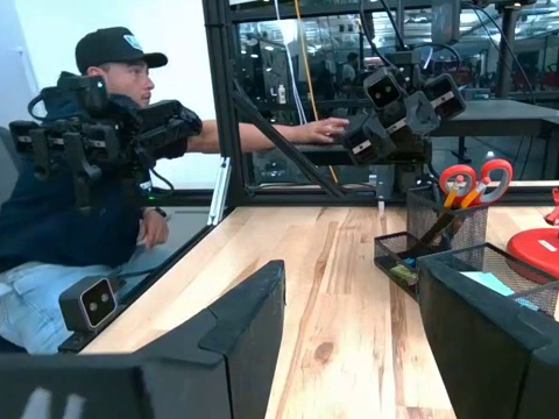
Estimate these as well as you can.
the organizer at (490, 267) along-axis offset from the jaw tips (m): 0.329
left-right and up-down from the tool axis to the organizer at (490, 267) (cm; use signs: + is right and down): +20.8, +18.0
